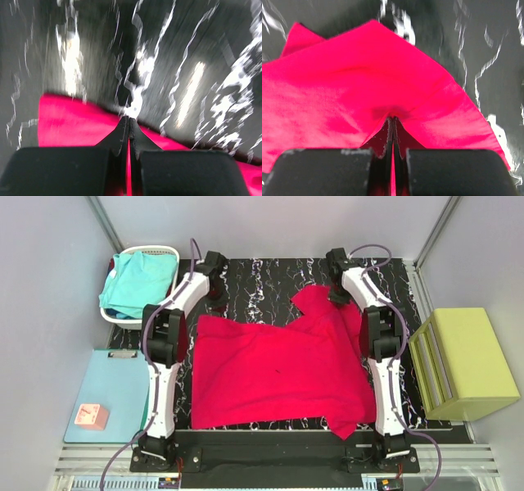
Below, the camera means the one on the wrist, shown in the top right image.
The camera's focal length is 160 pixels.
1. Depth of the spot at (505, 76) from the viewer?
14.9 cm from the camera.
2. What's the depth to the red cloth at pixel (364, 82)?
13.7 cm from the camera.
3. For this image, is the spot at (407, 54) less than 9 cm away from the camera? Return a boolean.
False
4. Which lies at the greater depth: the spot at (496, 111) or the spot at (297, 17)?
I think the spot at (496, 111).
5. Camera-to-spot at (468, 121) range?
15.6 cm or so.
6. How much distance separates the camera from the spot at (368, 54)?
Looks like 12.9 cm.
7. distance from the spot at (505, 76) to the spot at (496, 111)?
It comes to 3.7 cm.
